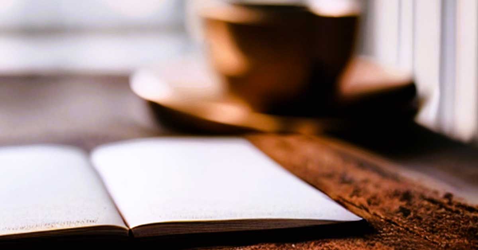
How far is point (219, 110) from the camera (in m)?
0.843
